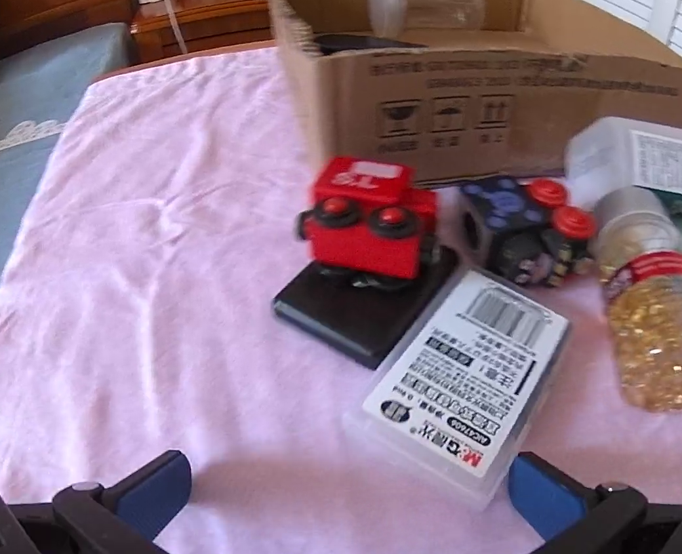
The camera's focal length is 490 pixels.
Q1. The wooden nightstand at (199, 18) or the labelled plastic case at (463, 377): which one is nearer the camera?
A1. labelled plastic case

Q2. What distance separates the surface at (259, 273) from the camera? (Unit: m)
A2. 0.209

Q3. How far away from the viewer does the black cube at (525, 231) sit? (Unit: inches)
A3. 7.5

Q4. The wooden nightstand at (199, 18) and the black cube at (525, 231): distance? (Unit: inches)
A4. 32.5

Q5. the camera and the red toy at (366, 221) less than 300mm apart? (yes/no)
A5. Yes

